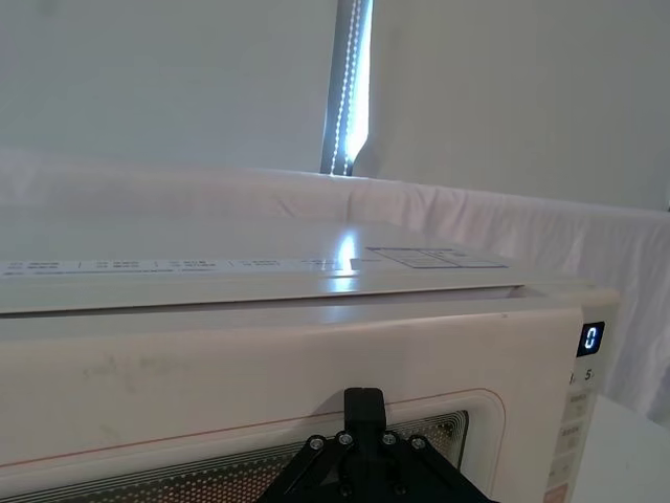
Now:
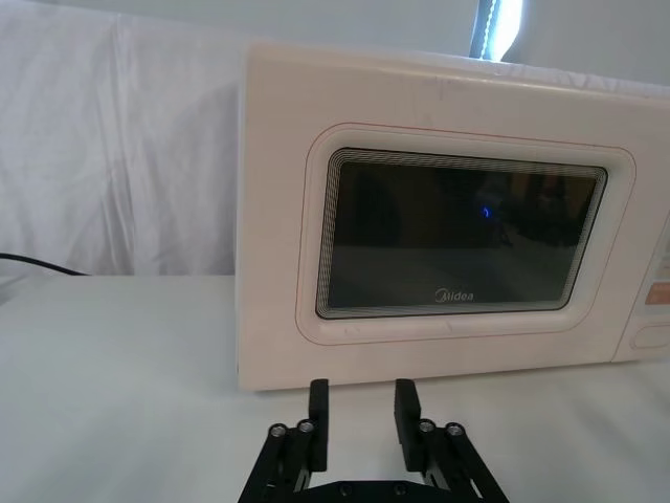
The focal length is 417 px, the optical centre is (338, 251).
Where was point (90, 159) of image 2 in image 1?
out of view
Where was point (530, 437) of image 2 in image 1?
out of view
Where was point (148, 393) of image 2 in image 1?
out of view
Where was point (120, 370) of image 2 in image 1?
out of view
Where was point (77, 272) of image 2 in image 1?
out of view
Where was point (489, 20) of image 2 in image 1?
[339, 121]
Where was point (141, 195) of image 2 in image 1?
out of view
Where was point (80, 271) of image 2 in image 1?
out of view
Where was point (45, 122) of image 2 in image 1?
out of view
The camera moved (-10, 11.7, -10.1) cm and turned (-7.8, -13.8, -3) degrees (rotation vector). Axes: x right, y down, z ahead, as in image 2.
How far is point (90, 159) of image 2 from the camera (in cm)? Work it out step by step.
Match in image 1: out of view, so can't triangulate
Depth by eye ~ 51.7 cm
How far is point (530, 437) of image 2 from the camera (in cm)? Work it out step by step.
Match in image 1: out of view, so can't triangulate
Depth by eye ~ 30.7 cm
